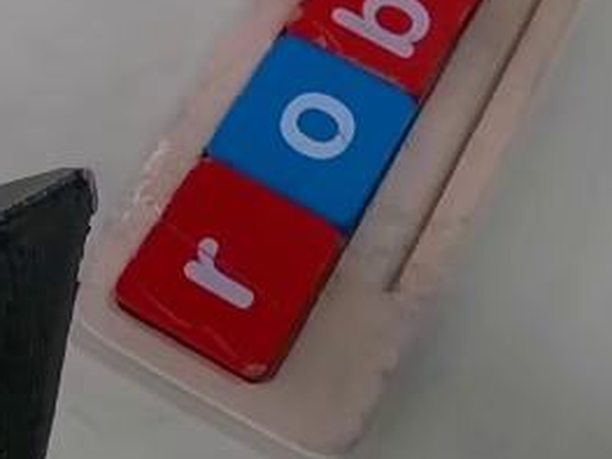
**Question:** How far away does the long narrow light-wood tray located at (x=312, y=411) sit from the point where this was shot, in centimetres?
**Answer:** 16.3 centimetres

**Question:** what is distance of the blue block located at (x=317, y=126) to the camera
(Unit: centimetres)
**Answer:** 17.6 centimetres

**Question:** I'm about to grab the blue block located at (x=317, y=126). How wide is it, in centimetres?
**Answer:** 3.1 centimetres

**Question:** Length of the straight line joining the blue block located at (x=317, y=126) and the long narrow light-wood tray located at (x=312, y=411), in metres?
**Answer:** 0.052 metres

